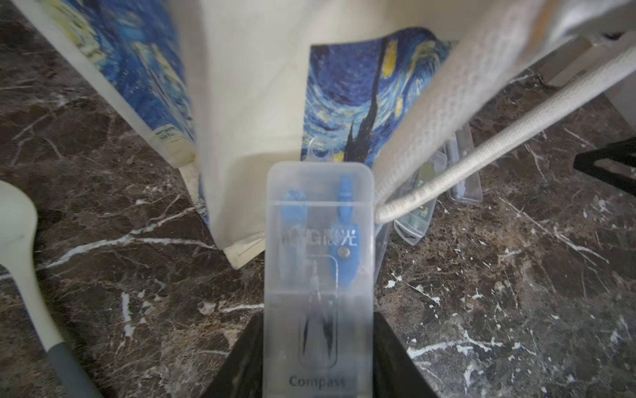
I want to know how far the surface at (x=140, y=231) is from the camera. Measure in metres.
0.240m
I want to know how far the canvas bag at (x=247, y=103) is from the camera. Measure in metres.
0.087m
What is the distance between the surface at (x=140, y=231) and the canvas bag at (x=247, y=103), measured point to point, in metres?
0.233m
What distance is the surface at (x=519, y=383) from the camera at, in metres?
0.244m
Distance of the surface at (x=510, y=331) from the lens, in metres?
0.263m
What's the distance from my viewpoint to the surface at (x=292, y=45), in metres?
0.079m
